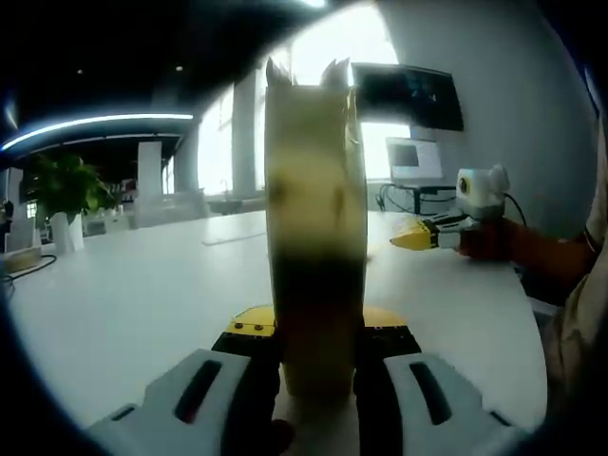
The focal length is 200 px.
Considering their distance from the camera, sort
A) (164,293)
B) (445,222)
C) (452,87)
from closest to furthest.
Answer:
(164,293), (445,222), (452,87)

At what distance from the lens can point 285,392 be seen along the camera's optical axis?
0.09 metres

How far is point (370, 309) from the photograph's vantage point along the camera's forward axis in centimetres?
9.7

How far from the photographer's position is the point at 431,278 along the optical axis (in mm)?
218

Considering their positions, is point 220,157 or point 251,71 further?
point 220,157

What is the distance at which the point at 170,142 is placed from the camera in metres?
4.31

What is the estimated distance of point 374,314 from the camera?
91 millimetres

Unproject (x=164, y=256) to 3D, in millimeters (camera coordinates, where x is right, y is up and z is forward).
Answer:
(-312, -73, 347)

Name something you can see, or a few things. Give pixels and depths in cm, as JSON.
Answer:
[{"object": "box", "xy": [316, 209], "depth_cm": 7.3}]

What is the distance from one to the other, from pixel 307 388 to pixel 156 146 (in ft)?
19.40

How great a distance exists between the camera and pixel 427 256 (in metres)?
0.30

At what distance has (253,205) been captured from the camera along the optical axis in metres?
1.71

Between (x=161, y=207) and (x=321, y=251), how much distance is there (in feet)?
3.78

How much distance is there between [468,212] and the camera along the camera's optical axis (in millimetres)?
222

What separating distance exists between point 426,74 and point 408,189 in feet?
2.35

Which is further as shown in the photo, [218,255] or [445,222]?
[218,255]

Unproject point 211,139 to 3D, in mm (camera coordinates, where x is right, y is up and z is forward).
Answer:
(-1882, 1587, 3285)

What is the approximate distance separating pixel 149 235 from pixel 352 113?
0.81 m
